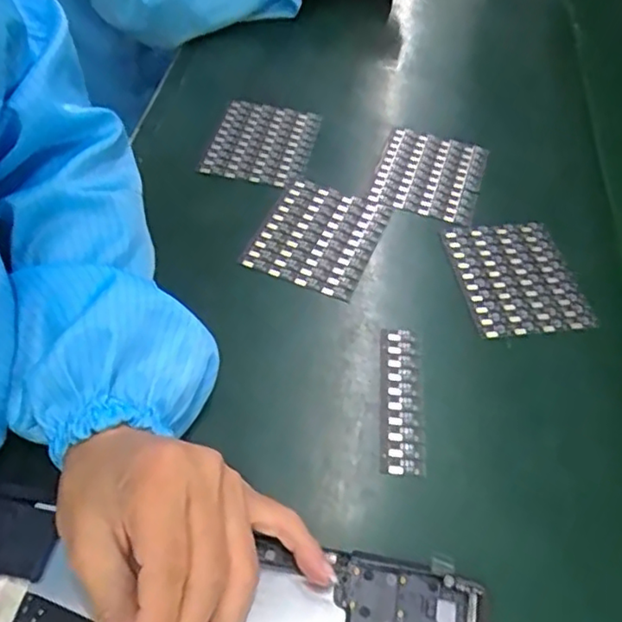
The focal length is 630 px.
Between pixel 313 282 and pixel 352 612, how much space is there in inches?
8.68

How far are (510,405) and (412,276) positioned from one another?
11.4 centimetres

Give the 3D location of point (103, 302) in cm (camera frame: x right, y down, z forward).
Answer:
(-10.8, -0.4, 32.6)

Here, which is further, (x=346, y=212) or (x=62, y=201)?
(x=346, y=212)

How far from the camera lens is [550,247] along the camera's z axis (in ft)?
1.575

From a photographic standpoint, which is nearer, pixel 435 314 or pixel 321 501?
pixel 321 501

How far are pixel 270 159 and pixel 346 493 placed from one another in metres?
0.288

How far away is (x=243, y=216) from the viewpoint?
0.479m

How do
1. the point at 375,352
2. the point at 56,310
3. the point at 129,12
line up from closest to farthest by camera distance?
the point at 56,310, the point at 375,352, the point at 129,12

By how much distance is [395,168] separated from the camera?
1.717 feet

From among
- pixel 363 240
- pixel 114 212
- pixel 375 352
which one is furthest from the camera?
pixel 363 240

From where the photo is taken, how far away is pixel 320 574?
28.2 centimetres

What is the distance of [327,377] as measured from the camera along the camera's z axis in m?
0.397

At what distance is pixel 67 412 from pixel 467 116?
807mm

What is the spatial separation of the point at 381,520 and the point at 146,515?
14.6 centimetres

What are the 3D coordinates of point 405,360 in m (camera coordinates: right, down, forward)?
(0.060, 0.032, 0.402)

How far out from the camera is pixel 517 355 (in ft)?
1.375

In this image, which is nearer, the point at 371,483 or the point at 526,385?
the point at 371,483

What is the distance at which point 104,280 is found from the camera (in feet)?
1.100

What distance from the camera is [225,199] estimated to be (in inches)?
19.25

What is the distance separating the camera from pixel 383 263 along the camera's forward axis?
0.457 meters

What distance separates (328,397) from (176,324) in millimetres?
104

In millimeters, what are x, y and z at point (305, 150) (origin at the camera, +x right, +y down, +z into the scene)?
(-5, -135, 529)
